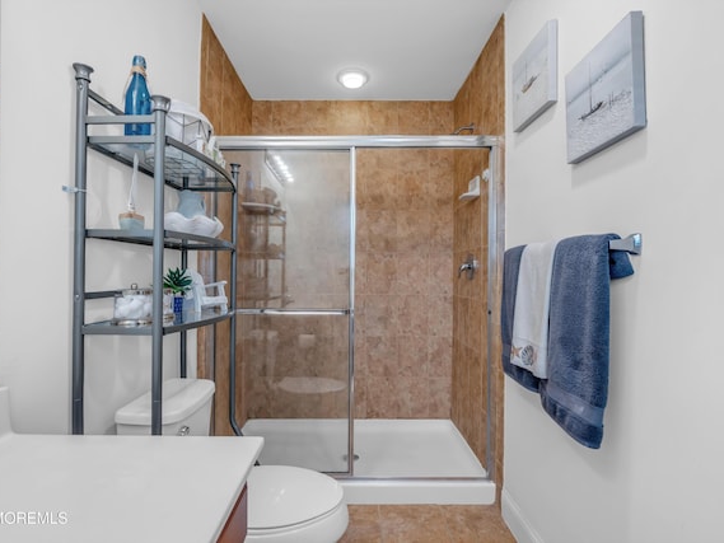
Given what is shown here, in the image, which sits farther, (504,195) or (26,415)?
(504,195)

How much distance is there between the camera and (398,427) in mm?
2980

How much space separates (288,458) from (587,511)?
4.83ft

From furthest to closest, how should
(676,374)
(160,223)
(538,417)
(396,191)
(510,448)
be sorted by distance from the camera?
(396,191)
(510,448)
(538,417)
(160,223)
(676,374)

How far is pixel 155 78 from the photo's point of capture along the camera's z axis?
1.62 meters

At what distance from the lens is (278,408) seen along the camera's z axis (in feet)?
7.55

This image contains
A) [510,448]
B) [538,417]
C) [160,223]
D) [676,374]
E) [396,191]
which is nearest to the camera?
[676,374]

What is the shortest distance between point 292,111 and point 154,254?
2241 mm

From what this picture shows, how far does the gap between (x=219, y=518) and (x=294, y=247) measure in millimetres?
1671

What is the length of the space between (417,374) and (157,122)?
8.12 ft

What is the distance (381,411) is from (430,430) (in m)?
0.38

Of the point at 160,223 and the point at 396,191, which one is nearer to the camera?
the point at 160,223

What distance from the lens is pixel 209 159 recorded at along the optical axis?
137cm

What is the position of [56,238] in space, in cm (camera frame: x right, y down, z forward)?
(-83, -9, 109)

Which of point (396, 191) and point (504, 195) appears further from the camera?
point (396, 191)

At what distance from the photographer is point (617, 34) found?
44.6 inches

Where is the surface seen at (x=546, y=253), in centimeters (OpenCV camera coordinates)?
(63, -6, 144)

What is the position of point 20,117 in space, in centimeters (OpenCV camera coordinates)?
(-83, -38, 97)

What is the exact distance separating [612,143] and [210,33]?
2.02m

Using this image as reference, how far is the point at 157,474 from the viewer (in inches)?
29.6

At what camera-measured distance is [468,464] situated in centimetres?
240

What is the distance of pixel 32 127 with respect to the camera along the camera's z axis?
1009 mm

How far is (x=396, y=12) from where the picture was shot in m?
2.05
